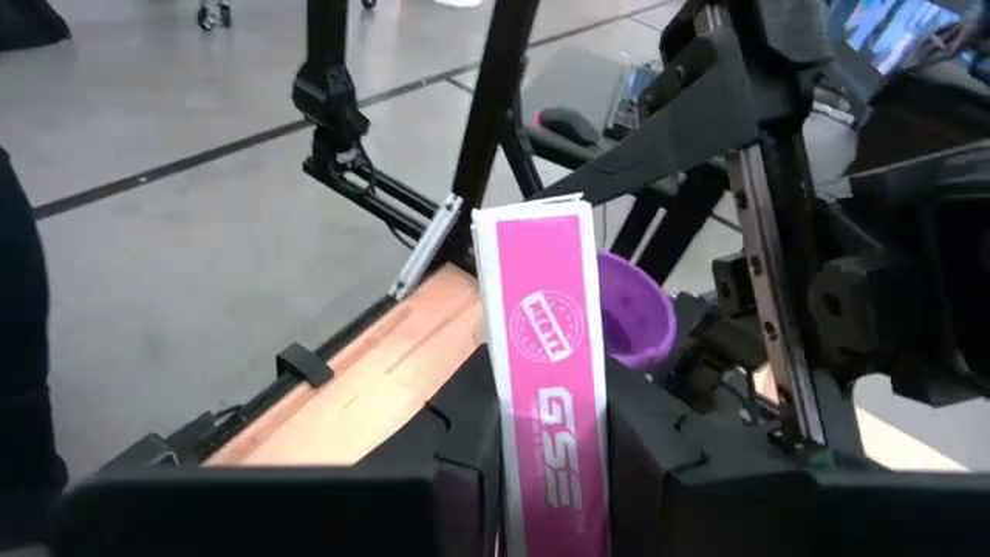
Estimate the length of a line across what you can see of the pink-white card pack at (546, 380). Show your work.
Actual size ≈ 1.7 cm
Opposite edges: (496, 386), (604, 374)
Size in pixels = √((604 - 496)² + (386 - 374)²) = 109 px
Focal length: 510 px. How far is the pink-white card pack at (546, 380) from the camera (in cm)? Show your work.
Depth = focal length · actual size / size in pixels = 510 · 1.7 / 109 = 8.0 cm
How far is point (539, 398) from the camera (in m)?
0.08
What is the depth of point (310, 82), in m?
0.69
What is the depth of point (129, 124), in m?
2.13
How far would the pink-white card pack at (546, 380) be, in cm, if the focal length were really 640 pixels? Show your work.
Depth = focal length · actual size / size in pixels = 640 · 1.7 / 109 = 10.0 cm
